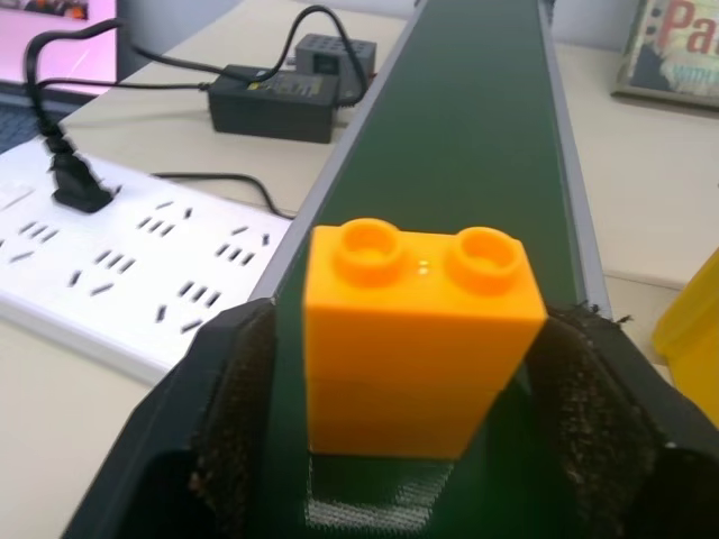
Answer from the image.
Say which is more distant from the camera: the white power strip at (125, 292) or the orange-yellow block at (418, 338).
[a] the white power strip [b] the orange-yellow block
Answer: [a] the white power strip
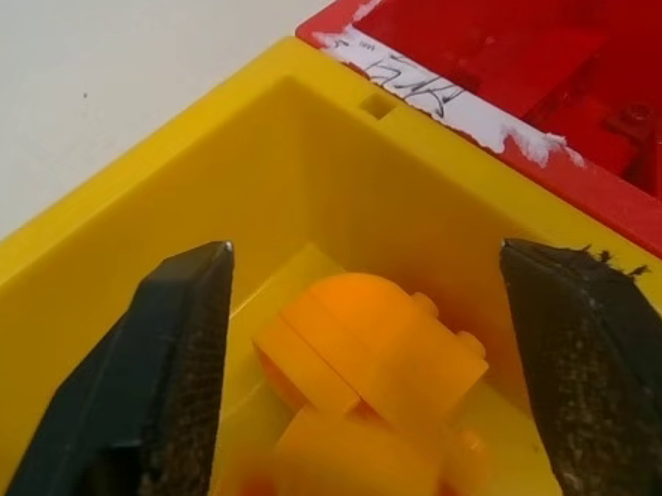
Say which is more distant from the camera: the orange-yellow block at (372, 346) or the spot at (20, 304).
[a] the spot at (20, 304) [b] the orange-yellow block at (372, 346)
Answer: [b] the orange-yellow block at (372, 346)
